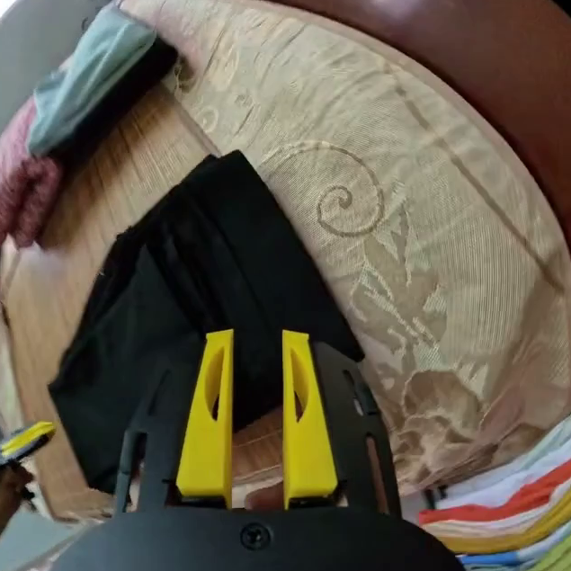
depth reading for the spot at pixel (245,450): 22 cm.
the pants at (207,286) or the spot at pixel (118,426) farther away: The spot at pixel (118,426).
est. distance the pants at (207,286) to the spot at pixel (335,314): 11 cm.
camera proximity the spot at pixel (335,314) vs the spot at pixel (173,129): The spot at pixel (335,314).
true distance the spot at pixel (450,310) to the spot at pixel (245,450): 23 cm.
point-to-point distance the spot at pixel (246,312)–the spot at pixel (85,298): 29 cm.
